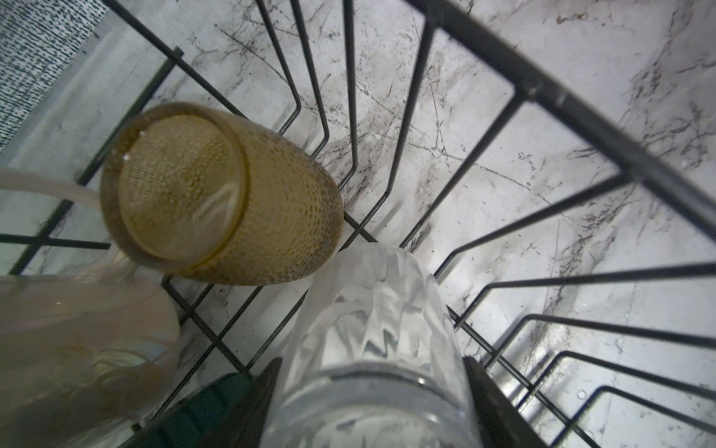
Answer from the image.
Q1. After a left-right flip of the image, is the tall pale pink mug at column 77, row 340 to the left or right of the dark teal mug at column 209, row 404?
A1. right

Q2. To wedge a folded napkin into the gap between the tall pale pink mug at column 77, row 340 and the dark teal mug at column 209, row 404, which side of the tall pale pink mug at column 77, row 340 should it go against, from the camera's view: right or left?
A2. right

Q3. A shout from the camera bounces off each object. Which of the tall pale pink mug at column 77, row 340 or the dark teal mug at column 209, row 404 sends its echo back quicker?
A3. the dark teal mug

